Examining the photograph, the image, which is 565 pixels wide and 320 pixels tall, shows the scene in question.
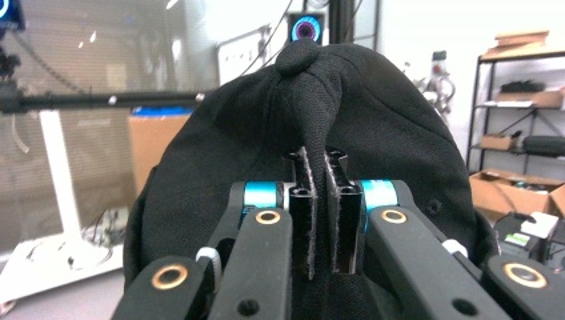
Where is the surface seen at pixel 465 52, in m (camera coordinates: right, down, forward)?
(1.845, -1.075, 2.896)

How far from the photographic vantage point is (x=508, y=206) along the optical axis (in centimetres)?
212.9

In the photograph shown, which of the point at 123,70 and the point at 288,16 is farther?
the point at 123,70

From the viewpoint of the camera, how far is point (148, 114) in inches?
64.66

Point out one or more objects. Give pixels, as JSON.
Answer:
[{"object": "black cap", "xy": [372, 114]}]

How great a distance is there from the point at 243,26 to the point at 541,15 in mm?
2516

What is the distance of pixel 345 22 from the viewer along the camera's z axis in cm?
114.9

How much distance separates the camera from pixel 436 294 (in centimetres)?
4.9

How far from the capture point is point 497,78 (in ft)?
9.070

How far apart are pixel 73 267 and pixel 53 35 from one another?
151.1 centimetres

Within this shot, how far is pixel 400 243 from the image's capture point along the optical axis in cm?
6.2

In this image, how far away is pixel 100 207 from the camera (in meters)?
2.338

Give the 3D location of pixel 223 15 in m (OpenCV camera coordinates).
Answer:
(-0.513, -1.246, 2.495)

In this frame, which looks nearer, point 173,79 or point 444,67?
point 173,79

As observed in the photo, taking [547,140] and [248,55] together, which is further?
[547,140]

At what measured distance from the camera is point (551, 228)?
1292mm

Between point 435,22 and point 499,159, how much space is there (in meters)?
1.575

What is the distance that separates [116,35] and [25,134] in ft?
3.097
